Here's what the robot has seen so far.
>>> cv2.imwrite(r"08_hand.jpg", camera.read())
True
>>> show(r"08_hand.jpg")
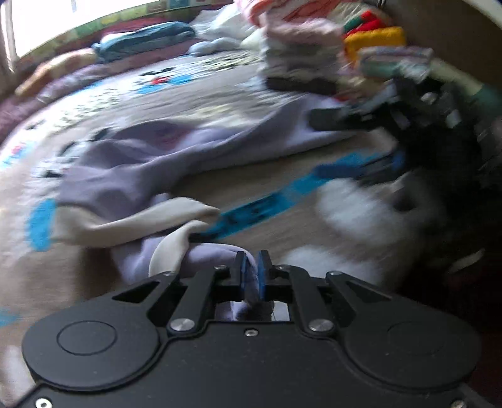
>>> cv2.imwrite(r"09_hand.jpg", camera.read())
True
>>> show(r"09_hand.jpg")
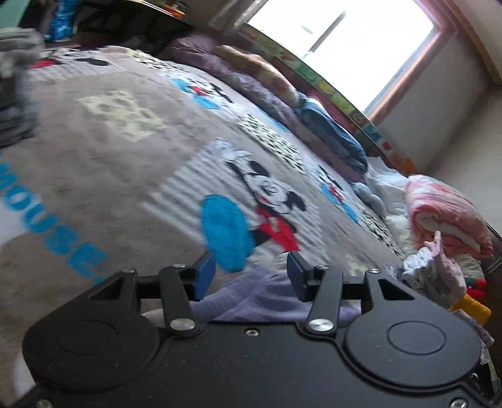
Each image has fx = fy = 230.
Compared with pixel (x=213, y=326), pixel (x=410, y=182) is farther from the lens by 111 centimeters.
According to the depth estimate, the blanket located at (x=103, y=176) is 21 centimeters from the camera.
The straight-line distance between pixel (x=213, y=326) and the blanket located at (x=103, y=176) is 22 centimeters.
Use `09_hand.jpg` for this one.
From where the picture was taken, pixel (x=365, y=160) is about 130 centimeters away.
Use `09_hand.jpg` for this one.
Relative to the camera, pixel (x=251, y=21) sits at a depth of 132 centimeters.
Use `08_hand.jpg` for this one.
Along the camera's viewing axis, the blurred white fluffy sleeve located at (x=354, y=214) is 26 centimeters out.
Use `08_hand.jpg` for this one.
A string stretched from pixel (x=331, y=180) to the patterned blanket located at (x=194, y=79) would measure 56 centimeters.
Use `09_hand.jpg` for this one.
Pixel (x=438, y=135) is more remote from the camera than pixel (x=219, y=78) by 43 centimeters.
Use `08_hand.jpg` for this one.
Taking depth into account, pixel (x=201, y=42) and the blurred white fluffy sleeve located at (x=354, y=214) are 110 centimeters apart.
